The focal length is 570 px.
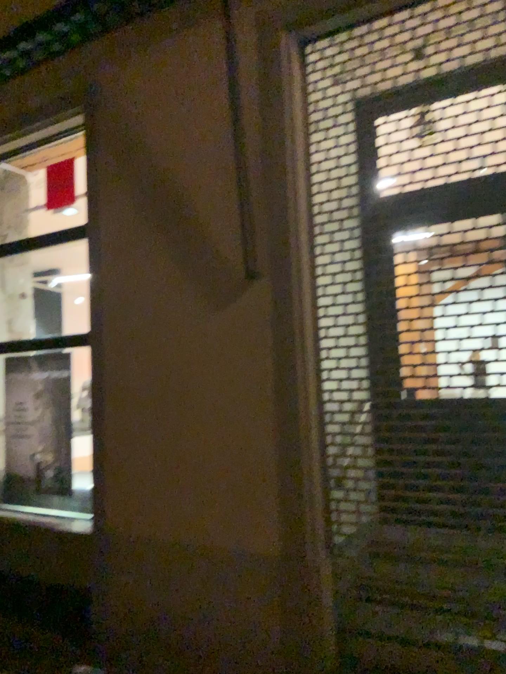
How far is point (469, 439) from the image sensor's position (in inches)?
113

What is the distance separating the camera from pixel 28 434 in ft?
15.2

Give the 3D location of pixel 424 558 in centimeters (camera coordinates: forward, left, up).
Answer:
(295, -90, -119)

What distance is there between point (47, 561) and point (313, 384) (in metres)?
2.38

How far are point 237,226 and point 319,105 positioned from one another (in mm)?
865

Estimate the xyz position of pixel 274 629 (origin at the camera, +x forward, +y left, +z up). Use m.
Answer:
(3.17, -0.12, -1.68)

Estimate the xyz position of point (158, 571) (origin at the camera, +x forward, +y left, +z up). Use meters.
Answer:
(3.61, 0.60, -1.54)

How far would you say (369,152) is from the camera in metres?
3.20

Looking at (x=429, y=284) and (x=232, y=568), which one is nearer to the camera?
(x=429, y=284)

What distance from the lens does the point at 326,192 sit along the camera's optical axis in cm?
334

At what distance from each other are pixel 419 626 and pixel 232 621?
106cm

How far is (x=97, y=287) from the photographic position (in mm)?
3986

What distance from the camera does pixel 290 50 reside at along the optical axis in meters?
3.33

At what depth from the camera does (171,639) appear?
3.48 metres

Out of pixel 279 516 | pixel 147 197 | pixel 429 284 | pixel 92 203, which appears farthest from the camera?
pixel 92 203

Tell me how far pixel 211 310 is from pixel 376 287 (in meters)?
1.02

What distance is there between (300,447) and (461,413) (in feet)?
2.89

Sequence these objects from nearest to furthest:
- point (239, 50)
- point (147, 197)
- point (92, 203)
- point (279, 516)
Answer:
point (279, 516)
point (239, 50)
point (147, 197)
point (92, 203)

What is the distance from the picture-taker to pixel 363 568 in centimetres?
312

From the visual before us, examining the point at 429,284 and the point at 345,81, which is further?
the point at 345,81

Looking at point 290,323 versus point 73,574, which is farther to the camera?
point 73,574

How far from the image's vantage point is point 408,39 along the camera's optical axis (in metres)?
3.20

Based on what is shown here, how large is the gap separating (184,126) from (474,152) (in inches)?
71.3
